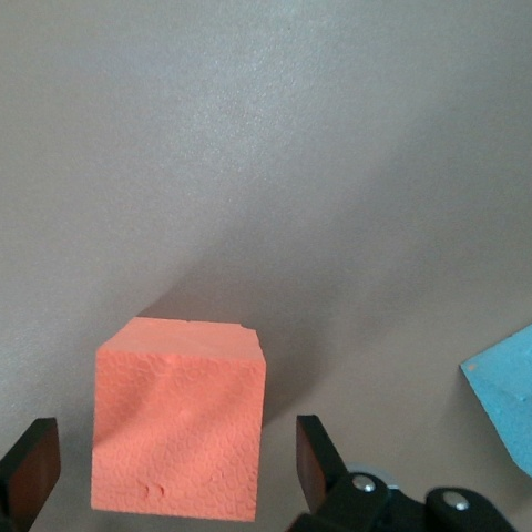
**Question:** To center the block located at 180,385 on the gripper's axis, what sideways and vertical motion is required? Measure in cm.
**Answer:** 0.1 centimetres to the right and 2.0 centimetres up

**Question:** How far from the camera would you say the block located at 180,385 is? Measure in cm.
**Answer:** approx. 15.0 centimetres

